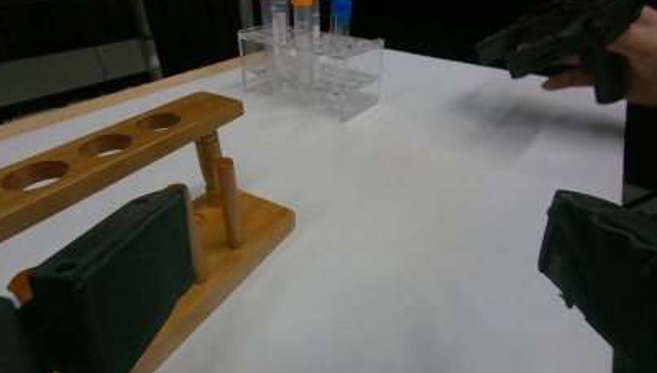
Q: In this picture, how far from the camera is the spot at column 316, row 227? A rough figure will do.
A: Roughly 25 centimeters
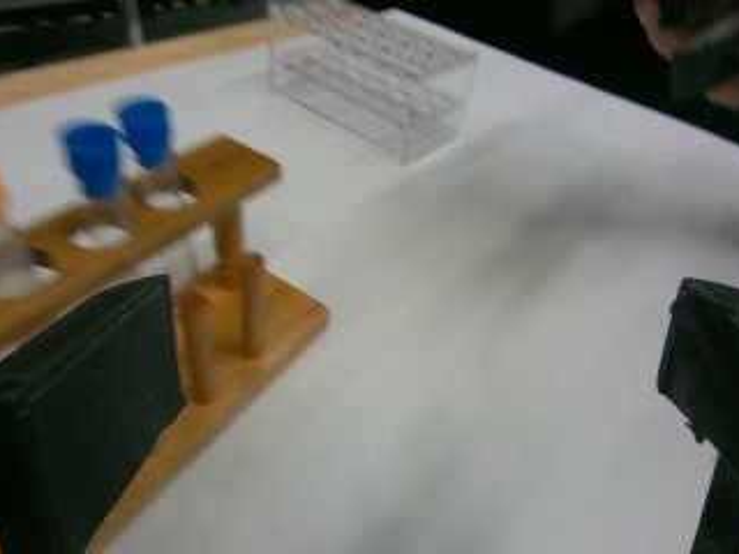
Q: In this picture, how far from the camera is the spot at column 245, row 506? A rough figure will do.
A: Roughly 19 centimeters
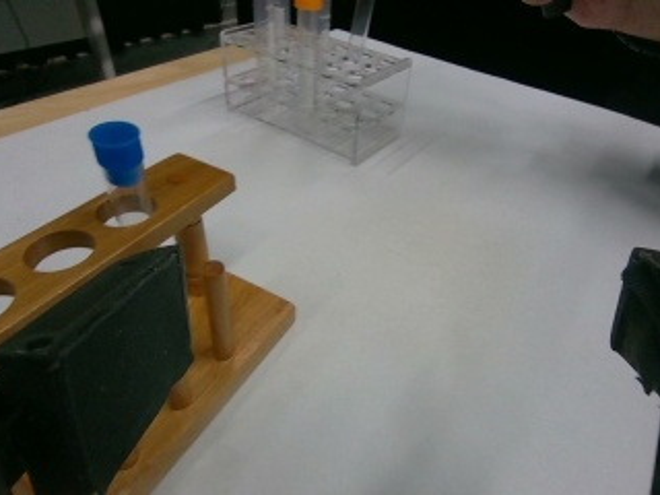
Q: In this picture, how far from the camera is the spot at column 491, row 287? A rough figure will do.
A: Roughly 28 centimeters
